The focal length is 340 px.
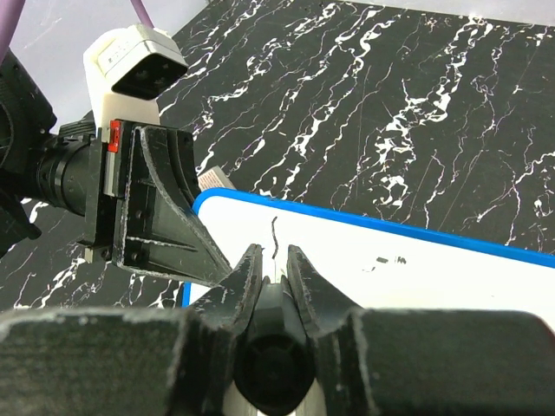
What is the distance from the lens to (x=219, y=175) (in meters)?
0.41

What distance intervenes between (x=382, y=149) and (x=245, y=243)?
25.3cm

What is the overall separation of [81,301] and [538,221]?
1.620 ft

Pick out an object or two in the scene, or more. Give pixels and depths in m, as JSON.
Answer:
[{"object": "black marker", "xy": [276, 347], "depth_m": 0.066}]

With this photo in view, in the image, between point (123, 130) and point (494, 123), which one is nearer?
point (123, 130)

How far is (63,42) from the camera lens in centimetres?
55.1

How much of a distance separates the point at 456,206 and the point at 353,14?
396mm

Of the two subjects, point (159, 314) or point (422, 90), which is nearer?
point (159, 314)

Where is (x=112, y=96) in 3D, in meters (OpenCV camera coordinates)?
(-0.109, -0.075, 0.219)

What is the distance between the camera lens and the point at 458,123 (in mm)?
401

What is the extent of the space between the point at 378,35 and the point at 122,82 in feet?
1.44

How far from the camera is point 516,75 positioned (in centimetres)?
41.8

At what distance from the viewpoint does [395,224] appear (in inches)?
7.44

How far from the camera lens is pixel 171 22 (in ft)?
2.25

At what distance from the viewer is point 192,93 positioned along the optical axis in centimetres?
55.3

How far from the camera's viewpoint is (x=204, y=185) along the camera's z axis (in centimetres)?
40.3

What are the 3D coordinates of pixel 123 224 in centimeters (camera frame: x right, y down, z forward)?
(-10.5, 0.9, 22.6)

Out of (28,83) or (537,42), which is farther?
(537,42)
